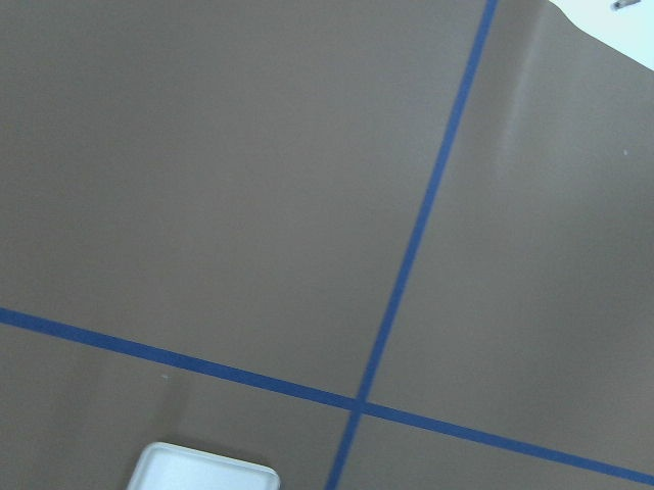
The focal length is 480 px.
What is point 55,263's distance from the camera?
1.068 feet

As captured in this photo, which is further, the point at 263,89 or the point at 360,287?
the point at 360,287

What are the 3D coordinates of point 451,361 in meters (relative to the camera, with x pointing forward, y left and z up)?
(0.425, -0.110, -0.102)

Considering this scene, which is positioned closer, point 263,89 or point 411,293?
point 263,89

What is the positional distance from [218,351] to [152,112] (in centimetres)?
18.2

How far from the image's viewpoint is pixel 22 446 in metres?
0.32

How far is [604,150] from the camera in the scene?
46.5 centimetres

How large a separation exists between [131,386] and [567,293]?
0.40m

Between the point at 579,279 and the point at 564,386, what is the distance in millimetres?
106

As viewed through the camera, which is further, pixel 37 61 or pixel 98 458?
pixel 98 458

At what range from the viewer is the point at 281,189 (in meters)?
0.37

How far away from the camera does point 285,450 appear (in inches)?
15.07

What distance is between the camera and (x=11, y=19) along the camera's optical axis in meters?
0.31

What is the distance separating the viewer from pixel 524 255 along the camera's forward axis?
443 mm

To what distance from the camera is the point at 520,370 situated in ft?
1.47

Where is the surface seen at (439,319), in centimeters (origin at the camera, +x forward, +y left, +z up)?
(41.9, -9.9, -6.3)

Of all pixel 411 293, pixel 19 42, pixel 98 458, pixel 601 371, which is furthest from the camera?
pixel 601 371

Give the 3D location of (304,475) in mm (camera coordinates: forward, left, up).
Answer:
(389, 19, -186)

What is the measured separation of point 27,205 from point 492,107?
37.7cm

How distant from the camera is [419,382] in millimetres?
416

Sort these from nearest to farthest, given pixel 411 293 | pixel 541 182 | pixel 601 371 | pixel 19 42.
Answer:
pixel 19 42, pixel 411 293, pixel 541 182, pixel 601 371

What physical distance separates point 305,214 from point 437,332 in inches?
6.26

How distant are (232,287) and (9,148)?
17.5 cm
